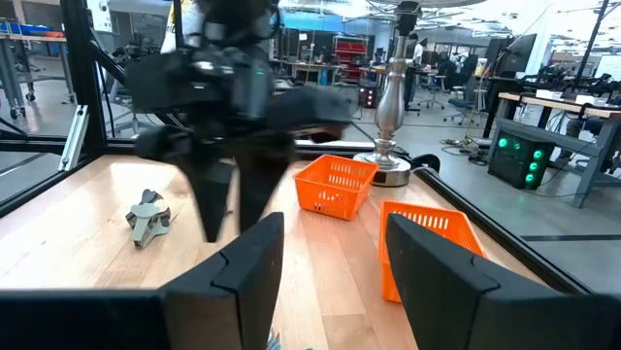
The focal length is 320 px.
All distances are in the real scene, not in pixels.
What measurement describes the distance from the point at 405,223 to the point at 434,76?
474.4cm

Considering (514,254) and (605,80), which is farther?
(605,80)

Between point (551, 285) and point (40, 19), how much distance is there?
19.418ft

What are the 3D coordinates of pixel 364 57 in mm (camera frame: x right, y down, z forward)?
(719, -1517, 4118)

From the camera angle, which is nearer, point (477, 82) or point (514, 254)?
point (514, 254)

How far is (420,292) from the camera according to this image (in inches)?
3.17

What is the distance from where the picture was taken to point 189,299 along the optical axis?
0.139ft

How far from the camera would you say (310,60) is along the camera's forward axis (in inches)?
160.23

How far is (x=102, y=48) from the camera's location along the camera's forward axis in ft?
2.111

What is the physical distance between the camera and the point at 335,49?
4045mm

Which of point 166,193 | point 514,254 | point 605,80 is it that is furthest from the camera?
point 605,80

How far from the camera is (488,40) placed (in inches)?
151.05

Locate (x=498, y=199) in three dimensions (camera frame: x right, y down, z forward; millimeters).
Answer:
(1644, 223, 2729)

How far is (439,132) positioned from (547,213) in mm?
1857

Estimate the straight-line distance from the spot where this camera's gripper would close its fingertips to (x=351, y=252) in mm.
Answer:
327

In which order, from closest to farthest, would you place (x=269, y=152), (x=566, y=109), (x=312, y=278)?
(x=269, y=152) → (x=312, y=278) → (x=566, y=109)

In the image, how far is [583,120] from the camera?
2768 mm

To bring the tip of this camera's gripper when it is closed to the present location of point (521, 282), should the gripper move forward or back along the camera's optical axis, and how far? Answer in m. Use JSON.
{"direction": "back", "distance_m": 0.048}

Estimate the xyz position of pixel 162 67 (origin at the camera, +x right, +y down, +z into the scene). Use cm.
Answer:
(-9.0, -6.5, 19.3)

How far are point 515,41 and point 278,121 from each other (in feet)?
13.540

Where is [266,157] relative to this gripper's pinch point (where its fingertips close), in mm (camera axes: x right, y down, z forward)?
(-43, -31, 131)

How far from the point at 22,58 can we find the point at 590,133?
253.11 inches

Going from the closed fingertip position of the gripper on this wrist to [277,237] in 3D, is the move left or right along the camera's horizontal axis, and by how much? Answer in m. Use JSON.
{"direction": "left", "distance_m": 0.020}

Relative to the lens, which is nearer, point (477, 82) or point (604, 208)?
point (604, 208)

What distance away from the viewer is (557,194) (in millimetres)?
2910

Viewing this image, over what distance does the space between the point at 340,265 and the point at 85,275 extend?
287mm

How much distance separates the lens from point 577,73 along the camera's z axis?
3049 millimetres
